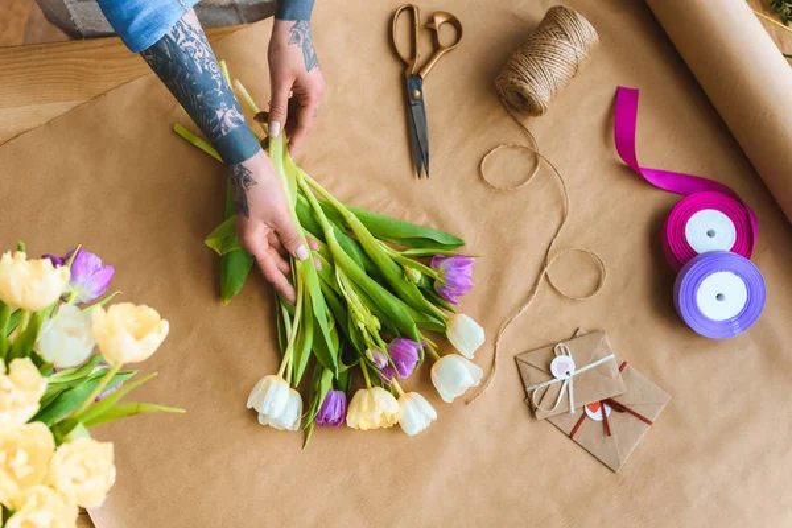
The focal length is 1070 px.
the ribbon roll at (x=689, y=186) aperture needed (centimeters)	8.4
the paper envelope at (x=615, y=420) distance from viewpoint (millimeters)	1166
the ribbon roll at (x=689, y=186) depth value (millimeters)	1234
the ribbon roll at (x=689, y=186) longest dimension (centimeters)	22.7
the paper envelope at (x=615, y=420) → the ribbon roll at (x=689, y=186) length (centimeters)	28.7
